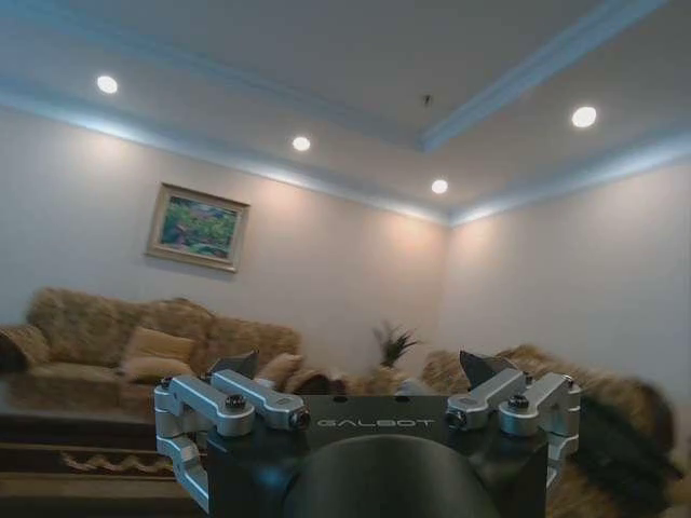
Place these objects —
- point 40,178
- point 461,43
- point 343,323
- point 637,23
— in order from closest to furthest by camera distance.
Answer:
point 637,23 < point 461,43 < point 40,178 < point 343,323

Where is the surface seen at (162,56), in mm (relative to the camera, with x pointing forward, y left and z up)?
(2906, 1231, 1425)

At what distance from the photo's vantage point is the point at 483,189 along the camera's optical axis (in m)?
4.310

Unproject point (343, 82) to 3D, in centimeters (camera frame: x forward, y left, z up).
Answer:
(304.0, -2.4, 129.6)

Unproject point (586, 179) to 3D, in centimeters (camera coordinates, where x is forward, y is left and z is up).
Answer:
(332.8, -194.7, 65.6)

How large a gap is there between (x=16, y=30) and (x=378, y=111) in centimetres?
256.4

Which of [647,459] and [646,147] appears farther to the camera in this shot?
[646,147]

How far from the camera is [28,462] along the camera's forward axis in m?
1.467

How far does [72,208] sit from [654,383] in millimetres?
4409

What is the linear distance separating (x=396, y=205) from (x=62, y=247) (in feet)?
10.640

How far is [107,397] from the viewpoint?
1923 millimetres

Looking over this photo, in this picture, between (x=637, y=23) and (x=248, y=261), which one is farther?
(x=248, y=261)

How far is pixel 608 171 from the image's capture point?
316.0 cm

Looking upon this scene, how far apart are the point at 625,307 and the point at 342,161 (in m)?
2.660

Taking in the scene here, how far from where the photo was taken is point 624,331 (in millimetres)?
2733

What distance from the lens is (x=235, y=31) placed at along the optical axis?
2.676 metres

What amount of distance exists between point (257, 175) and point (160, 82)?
123.9cm

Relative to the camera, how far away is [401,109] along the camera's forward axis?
10.714 ft

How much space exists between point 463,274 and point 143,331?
10.313ft

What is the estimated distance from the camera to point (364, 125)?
3429 millimetres

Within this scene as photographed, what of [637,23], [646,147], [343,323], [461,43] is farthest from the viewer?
[343,323]

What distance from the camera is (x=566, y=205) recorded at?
3451 mm

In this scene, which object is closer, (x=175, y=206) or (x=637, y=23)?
(x=637, y=23)
